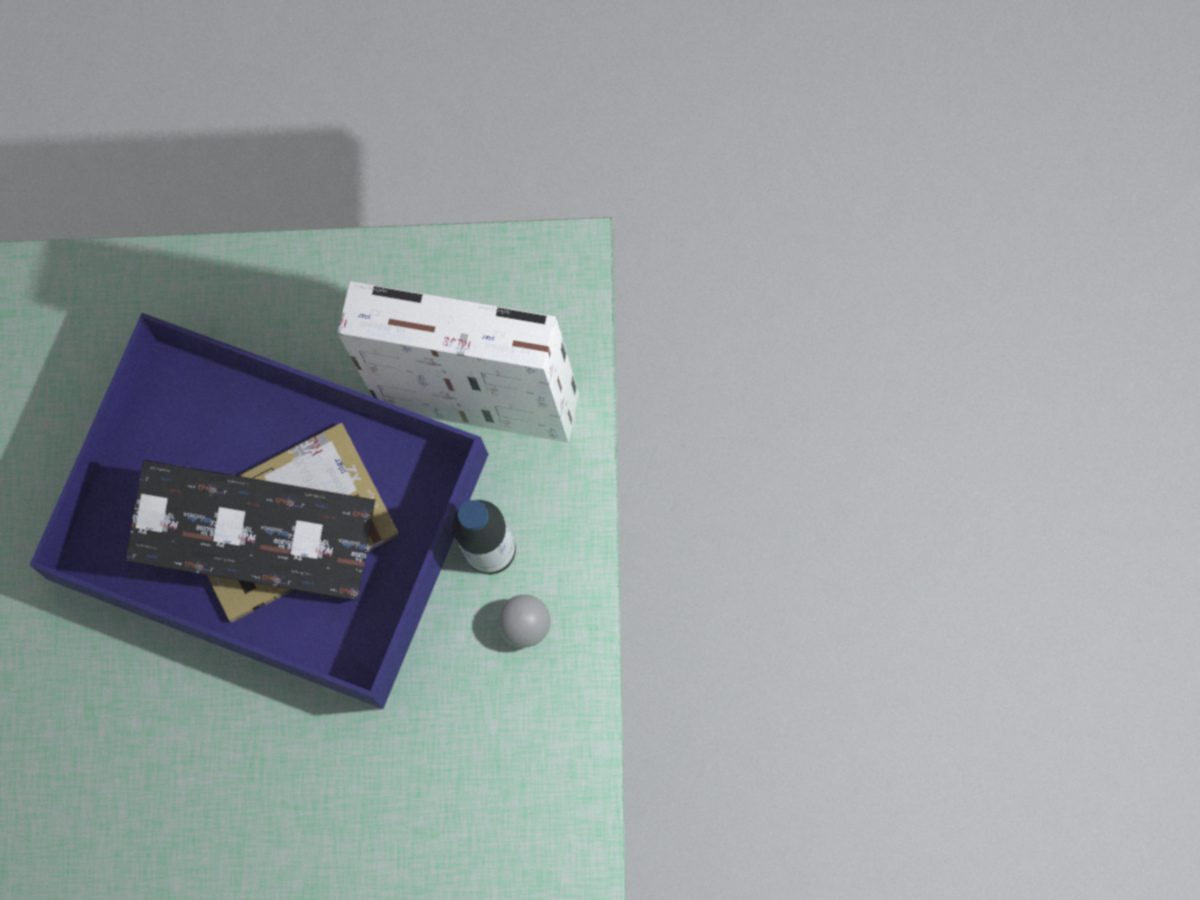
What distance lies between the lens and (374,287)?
298.5 cm

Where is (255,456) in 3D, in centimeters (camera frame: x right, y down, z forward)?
(-37.7, 0.7, 324.9)

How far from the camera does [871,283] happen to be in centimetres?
394.7

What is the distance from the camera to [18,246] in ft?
10.94

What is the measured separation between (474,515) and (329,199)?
1.10 meters

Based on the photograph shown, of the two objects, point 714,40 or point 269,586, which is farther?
point 714,40

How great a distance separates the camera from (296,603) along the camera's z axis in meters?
3.20

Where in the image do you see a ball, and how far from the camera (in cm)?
[524, 621], 312.6 cm

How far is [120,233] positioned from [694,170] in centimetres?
78.5

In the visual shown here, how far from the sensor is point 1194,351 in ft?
12.76

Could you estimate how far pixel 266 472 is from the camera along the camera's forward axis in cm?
323.2

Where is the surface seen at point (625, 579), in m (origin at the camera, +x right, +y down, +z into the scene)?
(0.033, 0.169, 3.871)

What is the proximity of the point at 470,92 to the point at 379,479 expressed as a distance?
0.98m

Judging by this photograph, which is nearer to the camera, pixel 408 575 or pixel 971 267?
pixel 408 575

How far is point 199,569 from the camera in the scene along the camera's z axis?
3.16m

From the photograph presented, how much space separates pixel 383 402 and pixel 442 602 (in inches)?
8.83

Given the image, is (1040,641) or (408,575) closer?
(408,575)

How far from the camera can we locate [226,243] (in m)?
3.32
